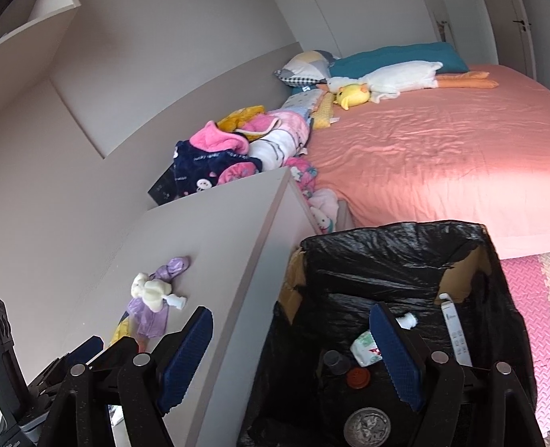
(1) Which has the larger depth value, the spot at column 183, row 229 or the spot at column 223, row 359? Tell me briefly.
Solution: The spot at column 183, row 229, I'd say.
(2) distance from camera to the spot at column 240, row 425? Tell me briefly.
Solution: Somewhere near 23.5 cm.
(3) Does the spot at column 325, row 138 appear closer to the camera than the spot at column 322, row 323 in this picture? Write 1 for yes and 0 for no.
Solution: 0
